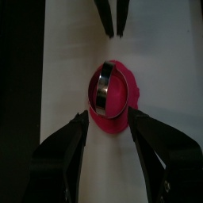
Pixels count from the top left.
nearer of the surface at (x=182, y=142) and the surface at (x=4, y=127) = The surface at (x=182, y=142)
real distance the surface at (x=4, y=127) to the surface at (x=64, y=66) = 14 cm
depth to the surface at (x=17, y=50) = 24 cm
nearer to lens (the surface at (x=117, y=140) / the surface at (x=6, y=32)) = The surface at (x=117, y=140)
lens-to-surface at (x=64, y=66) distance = 22 cm
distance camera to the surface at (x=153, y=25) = 21 cm
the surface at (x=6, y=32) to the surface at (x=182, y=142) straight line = 32 cm
